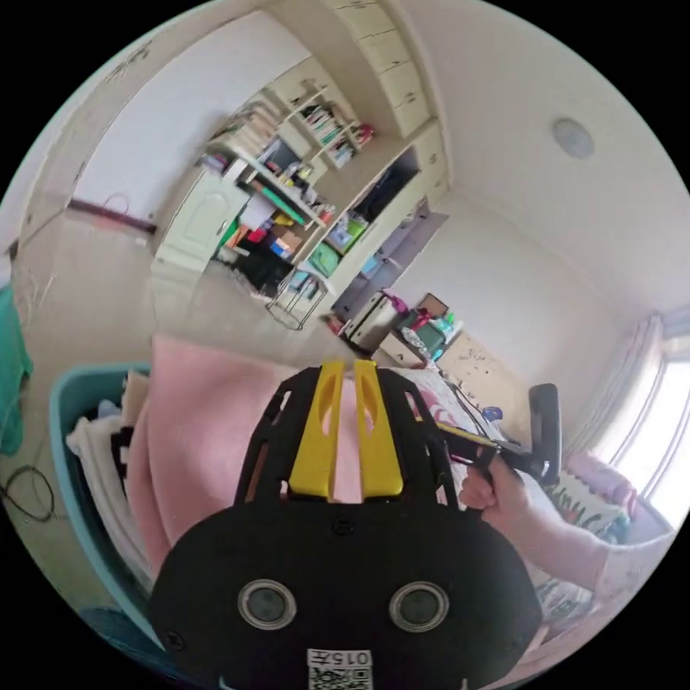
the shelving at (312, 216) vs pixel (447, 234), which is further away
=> pixel (447, 234)
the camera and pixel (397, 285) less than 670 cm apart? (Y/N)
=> Y
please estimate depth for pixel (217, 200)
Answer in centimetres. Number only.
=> 137
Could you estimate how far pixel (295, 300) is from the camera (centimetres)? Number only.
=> 282
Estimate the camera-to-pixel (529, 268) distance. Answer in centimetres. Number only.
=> 254
